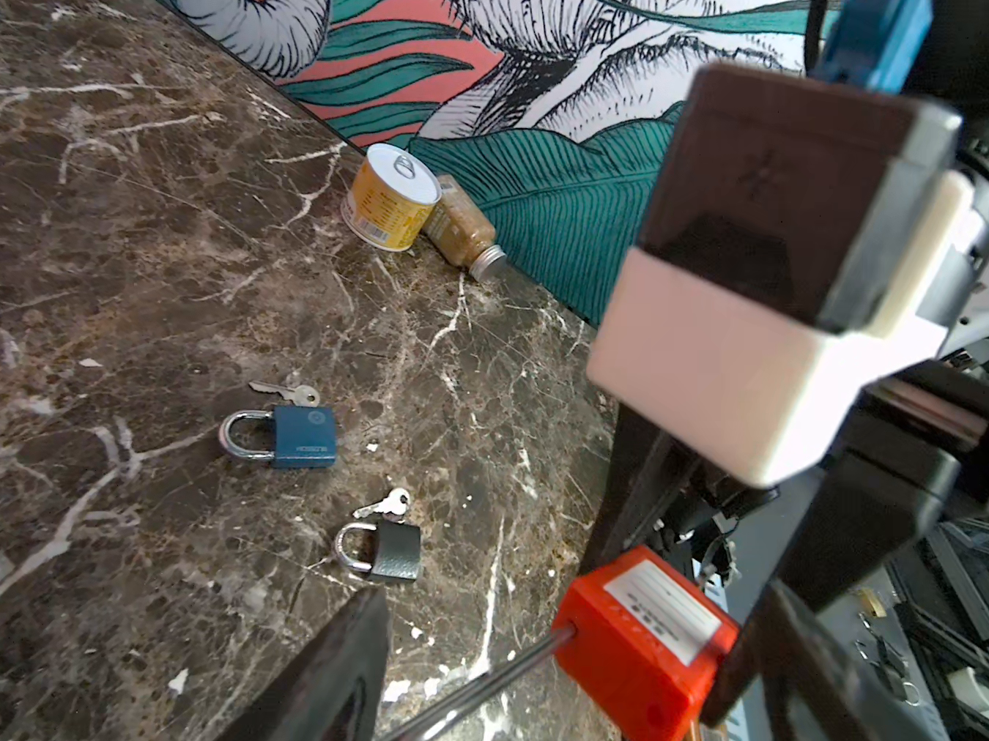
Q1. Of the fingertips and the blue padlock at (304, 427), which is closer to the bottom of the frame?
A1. The fingertips are nearer the bottom of the frame than the blue padlock at (304, 427).

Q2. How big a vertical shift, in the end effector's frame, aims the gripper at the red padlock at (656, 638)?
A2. Looks like 3.4 centimeters down.

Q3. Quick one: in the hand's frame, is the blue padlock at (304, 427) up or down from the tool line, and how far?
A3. It's 10.2 centimeters down in the gripper's frame.

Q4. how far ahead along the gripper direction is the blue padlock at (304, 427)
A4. 19.0 centimeters ahead.

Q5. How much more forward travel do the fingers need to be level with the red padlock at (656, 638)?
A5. About 1.7 centimeters, forward only.

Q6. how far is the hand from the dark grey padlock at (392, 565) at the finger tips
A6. 23.7 centimeters, roughly.

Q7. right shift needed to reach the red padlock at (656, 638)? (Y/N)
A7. Y

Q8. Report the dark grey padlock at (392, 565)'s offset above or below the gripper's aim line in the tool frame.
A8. Move the gripper 16.1 centimeters down.

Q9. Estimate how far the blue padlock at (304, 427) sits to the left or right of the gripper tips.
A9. Around 15.9 centimeters to the left.

